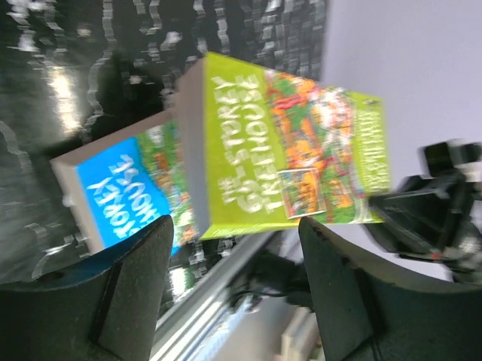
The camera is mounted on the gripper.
In an unmirrored copy of the camera image, which side of the green book @ 282,148 would the blue book @ 123,180 appear on: right or left?
left
From the camera's view, which side of the green book @ 282,148 faces away from the blue book @ 123,180, right or left, so a sideways reach there won't hit the blue book @ 123,180?
right
